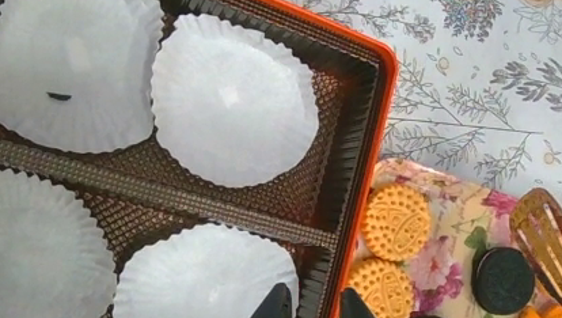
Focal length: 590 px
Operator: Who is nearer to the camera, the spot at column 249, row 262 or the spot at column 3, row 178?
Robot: The spot at column 3, row 178.
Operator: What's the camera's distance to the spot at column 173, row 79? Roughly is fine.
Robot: Roughly 32 centimeters.
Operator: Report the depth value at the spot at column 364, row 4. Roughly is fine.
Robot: Roughly 38 centimeters.
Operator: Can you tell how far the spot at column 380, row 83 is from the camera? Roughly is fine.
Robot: Roughly 32 centimeters.
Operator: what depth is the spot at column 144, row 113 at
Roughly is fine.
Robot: Roughly 33 centimeters.
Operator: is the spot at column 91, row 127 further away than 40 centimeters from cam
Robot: No.
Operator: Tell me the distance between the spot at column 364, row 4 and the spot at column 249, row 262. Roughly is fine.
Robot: Roughly 18 centimeters.
